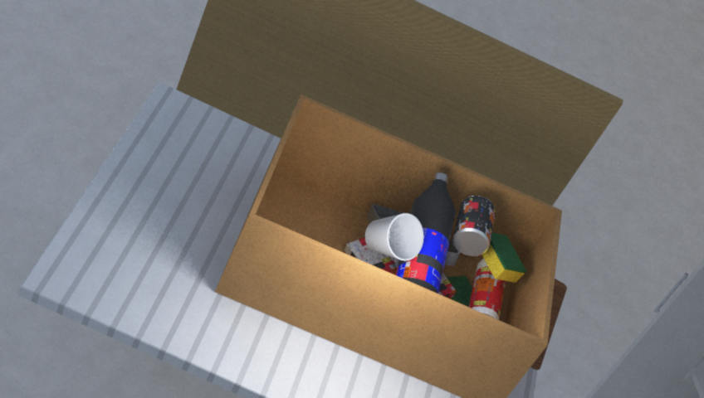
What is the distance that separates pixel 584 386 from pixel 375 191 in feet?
4.70

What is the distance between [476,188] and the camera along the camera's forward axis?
2.51 m

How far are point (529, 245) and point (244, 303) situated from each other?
65.8 cm

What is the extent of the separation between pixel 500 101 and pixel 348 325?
882mm

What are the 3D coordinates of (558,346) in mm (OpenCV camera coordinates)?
(651, 465, 3773)

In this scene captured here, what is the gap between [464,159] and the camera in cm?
305.7

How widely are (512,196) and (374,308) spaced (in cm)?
44.8

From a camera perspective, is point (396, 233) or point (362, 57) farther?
point (362, 57)

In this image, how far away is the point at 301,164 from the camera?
2.57m

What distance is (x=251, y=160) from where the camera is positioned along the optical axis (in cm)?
260.5

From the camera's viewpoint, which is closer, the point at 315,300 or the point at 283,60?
the point at 315,300

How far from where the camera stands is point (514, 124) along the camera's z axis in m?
2.96

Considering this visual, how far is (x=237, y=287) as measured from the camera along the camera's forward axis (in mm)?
2281

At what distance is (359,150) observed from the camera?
98.88 inches

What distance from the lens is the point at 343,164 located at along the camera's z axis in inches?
100.15

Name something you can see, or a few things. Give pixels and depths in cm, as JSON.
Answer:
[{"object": "cup", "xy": [395, 236], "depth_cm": 233.4}]

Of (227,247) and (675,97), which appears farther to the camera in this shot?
(675,97)

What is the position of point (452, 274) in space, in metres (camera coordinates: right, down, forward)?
(0.218, 0.164, 2.579)
